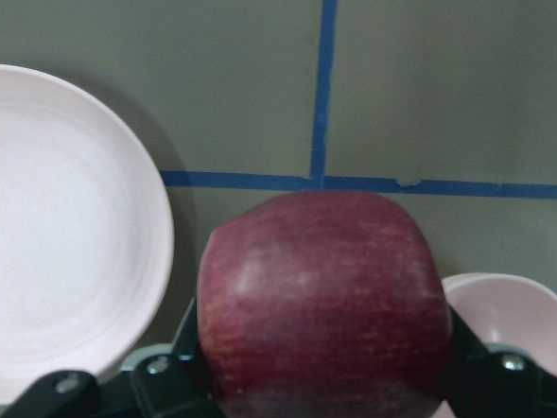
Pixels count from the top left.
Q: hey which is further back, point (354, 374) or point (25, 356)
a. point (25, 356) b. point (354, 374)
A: a
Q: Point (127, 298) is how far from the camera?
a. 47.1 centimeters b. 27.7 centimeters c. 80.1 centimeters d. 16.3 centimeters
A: b
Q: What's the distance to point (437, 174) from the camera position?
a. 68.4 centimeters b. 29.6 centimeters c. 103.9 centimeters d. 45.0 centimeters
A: b
